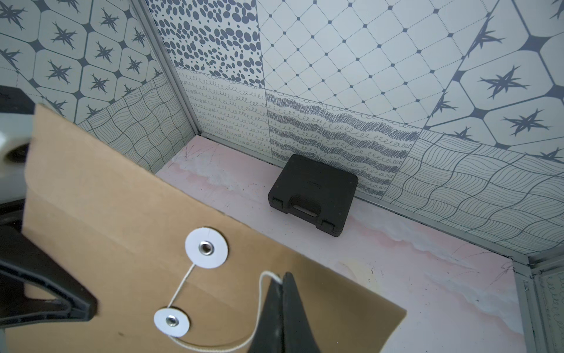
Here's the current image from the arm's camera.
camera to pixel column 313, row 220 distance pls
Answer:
Maybe 56.2 cm.
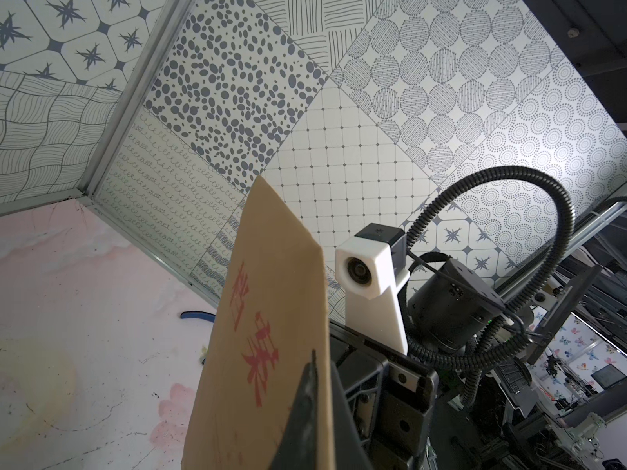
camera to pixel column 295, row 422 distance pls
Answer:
Maybe 6.9 cm.
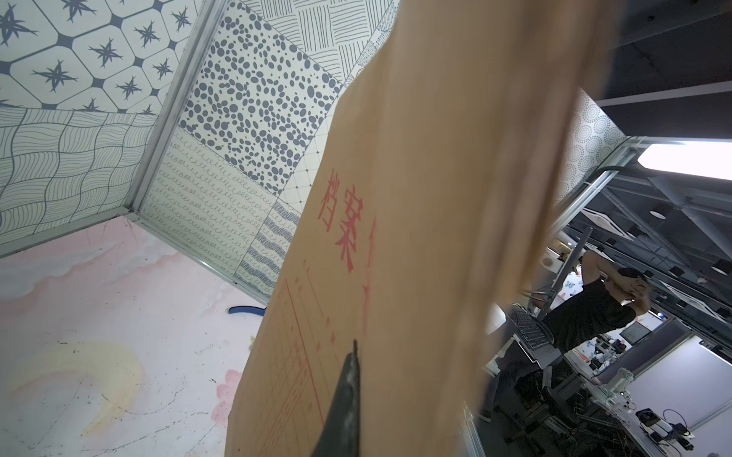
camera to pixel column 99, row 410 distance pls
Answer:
Maybe 39.5 cm.
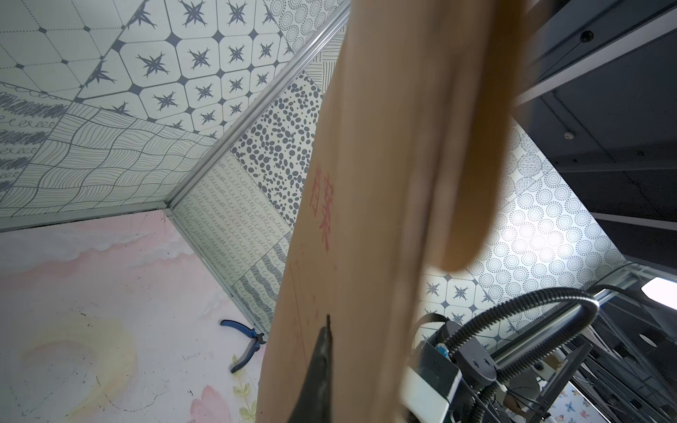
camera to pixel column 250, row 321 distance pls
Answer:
Maybe 75.9 cm.
